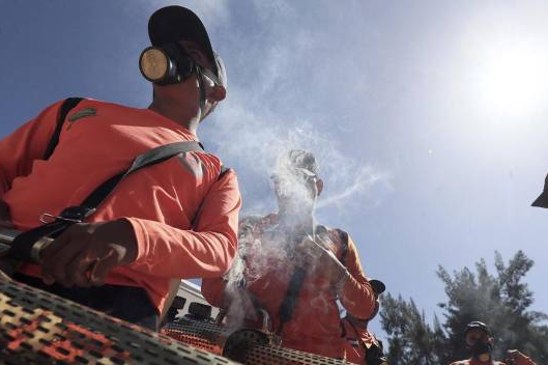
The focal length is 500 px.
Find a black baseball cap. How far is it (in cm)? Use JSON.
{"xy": [183, 31], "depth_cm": 131.9}
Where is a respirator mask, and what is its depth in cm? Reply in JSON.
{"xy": [174, 68], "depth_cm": 122.6}
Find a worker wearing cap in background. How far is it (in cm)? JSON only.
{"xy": [294, 265], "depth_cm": 206.2}
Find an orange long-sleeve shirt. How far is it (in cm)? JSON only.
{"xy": [311, 298], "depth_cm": 199.1}
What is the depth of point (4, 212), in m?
0.96
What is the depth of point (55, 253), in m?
0.77
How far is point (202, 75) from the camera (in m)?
1.30
